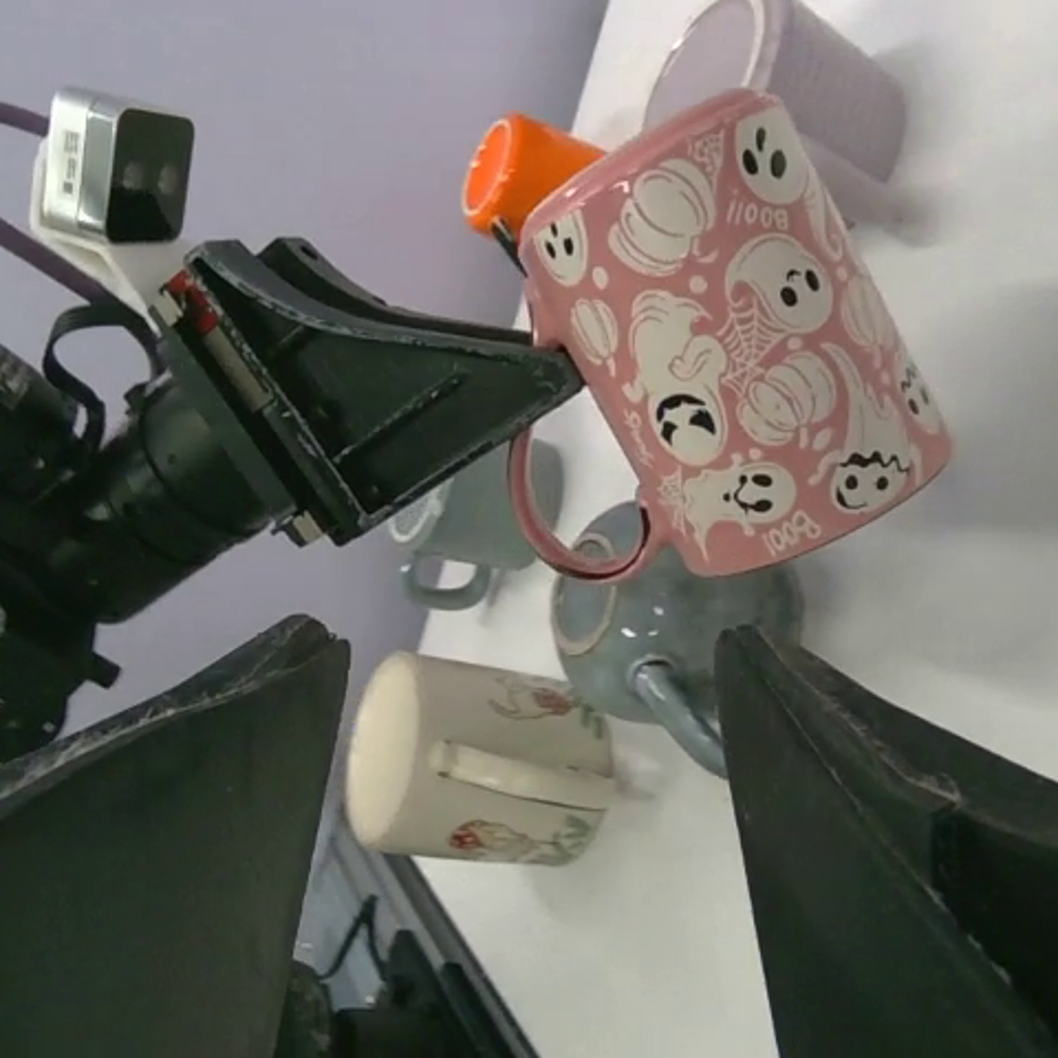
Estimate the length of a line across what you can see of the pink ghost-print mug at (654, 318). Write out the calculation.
Real size ≈ 11.7 cm
Endpoints: (580, 172), (777, 561)
Size in pixels = sqrt((777 - 580)^2 + (561 - 172)^2) = 436 px
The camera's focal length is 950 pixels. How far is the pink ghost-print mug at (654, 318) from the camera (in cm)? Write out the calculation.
Depth = focal length * real size / size in pixels = 950 * 11.7 / 436 = 25.5 cm
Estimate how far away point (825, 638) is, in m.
0.392
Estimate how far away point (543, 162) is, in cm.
62.8
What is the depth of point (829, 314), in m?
0.246
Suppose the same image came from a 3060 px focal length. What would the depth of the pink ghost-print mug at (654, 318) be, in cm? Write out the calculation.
Depth = focal length * real size / size in pixels = 3060 * 11.7 / 436 = 82.1 cm
